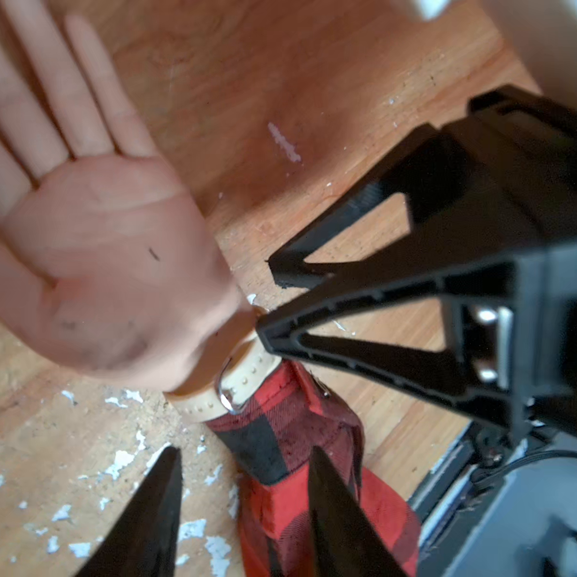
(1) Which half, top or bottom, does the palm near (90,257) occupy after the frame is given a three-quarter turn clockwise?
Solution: bottom
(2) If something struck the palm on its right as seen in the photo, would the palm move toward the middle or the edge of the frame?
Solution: the edge
